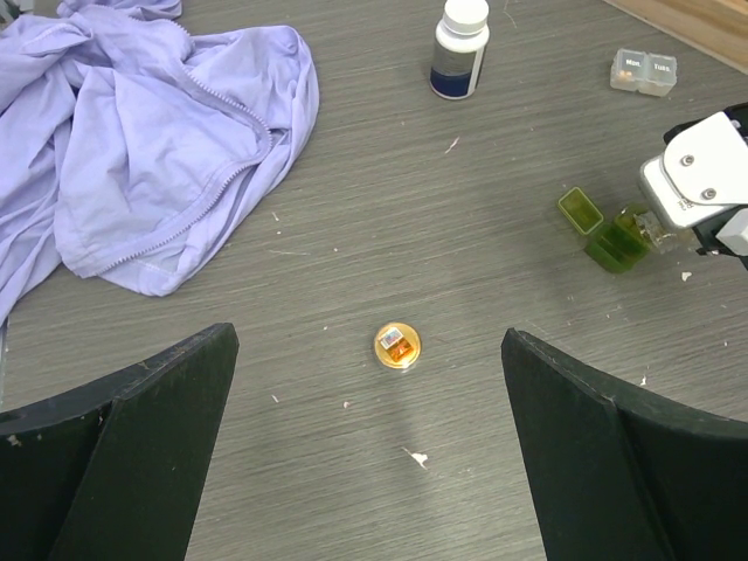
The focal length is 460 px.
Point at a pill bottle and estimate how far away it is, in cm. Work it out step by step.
Position in the image: (463, 34)
Edge pixels: (435, 45), (484, 52)
Size in pixels = sqrt((484 - 435)^2 + (52 - 45)^2) = 49 px
True size ≈ 4.6 cm
Depth = focal length * true size / size in pixels = 460 * 4.6 / 49 = 43.2 cm
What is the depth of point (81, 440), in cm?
7.0
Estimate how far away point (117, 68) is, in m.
0.442
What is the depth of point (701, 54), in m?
0.488
